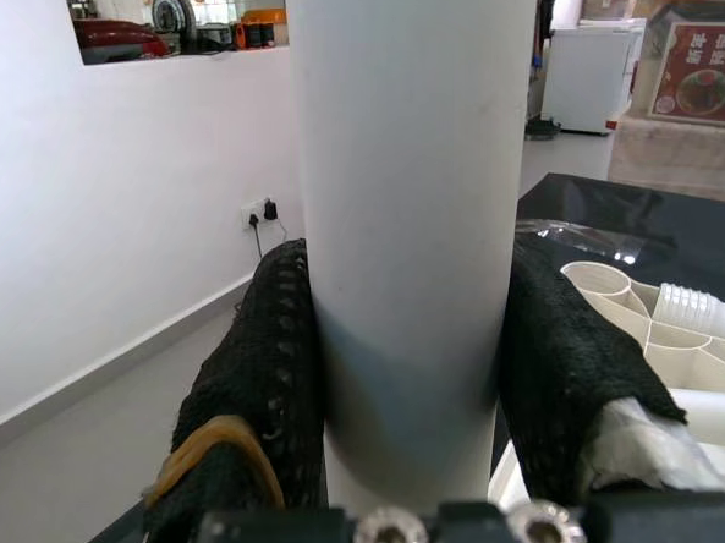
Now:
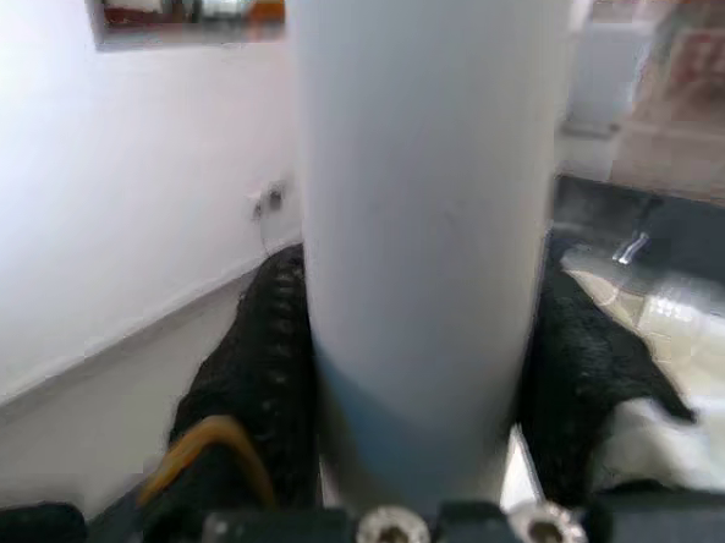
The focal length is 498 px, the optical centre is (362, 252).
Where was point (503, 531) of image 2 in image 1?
on the gripper
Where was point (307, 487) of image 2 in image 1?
on the gripper
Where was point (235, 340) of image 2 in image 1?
on the gripper
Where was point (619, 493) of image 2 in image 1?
on the gripper
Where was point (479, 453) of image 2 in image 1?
on the gripper
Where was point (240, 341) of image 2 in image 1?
on the gripper
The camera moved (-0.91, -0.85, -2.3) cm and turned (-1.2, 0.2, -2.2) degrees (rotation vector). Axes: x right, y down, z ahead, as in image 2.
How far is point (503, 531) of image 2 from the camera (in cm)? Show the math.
Same point in image 1: it moves with the camera, so can't triangulate
Estimated depth: about 5.4 cm
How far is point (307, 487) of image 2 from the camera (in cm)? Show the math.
Same point in image 1: it moves with the camera, so can't triangulate
Estimated depth: about 6.5 cm
